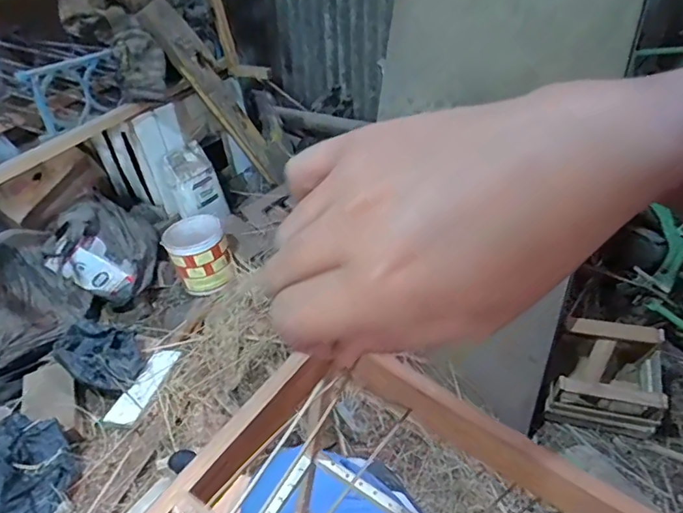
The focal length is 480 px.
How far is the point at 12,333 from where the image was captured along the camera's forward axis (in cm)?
130.1

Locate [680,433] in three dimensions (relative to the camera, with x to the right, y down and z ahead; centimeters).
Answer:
(75.3, 39.3, 105.1)

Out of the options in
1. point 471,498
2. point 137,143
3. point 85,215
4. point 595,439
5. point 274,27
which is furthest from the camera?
point 274,27

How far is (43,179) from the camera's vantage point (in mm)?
1584

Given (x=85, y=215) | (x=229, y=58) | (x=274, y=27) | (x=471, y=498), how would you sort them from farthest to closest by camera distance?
1. (x=274, y=27)
2. (x=229, y=58)
3. (x=85, y=215)
4. (x=471, y=498)

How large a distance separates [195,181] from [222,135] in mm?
269

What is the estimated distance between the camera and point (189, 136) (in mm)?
1662

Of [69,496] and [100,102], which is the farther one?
[100,102]

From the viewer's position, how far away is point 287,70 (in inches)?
87.23

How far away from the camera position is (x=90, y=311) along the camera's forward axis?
4.614ft

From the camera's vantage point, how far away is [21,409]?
3.779ft

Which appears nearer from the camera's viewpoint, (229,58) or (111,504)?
(111,504)

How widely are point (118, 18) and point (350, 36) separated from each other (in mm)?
880

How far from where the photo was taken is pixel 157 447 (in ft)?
3.589

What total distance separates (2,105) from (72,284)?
60.0 cm

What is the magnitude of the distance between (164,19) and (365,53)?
77.6cm

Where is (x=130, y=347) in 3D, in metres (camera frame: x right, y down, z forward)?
(-0.552, 0.238, 1.277)

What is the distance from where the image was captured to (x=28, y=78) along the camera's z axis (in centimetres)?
126.4

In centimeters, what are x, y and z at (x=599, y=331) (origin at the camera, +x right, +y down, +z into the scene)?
(57.0, 16.6, 105.4)

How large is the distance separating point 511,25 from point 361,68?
3.809 ft

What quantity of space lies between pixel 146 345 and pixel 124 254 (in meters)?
0.300

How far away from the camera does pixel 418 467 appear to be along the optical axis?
103.3cm

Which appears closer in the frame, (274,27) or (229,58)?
(229,58)
